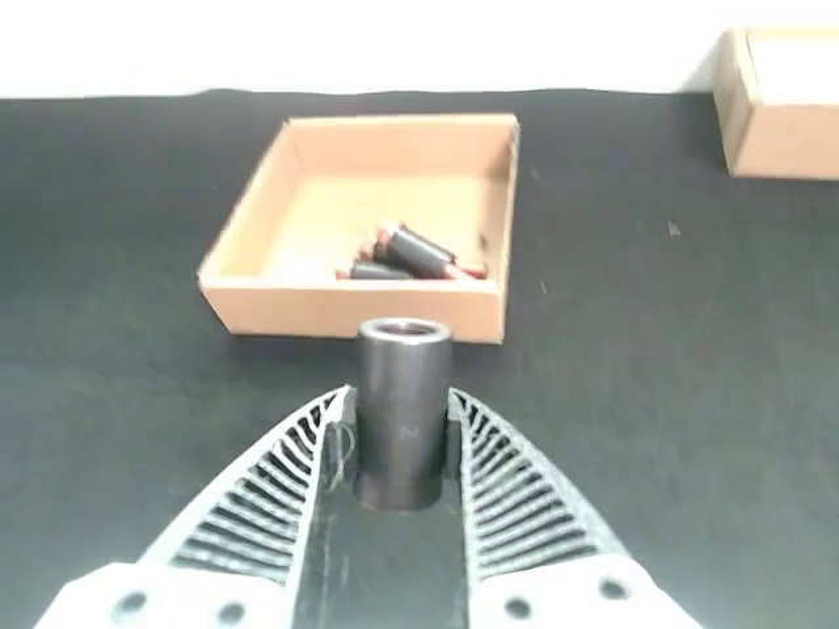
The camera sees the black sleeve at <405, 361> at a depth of 11 centimeters.
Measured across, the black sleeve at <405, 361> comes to 2 centimeters.
